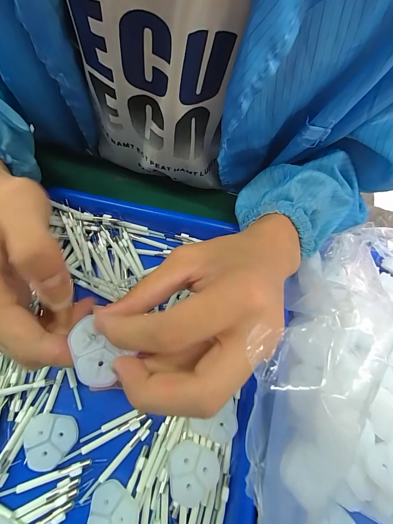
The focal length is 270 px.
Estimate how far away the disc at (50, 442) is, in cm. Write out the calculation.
Opposite edges: (49, 413), (49, 471)
Real span ≈ 4.4 cm
Span in the image = 471 - 413 = 58 px
Depth = focal length * real span / span in the image = 270 * 4.4 / 58 = 20.5 cm
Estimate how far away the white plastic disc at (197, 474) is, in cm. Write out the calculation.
Opposite edges: (191, 440), (191, 508)
Real span ≈ 5.0 cm
Span in the image = 508 - 440 = 68 px
Depth = focal length * real span / span in the image = 270 * 5.0 / 68 = 19.9 cm
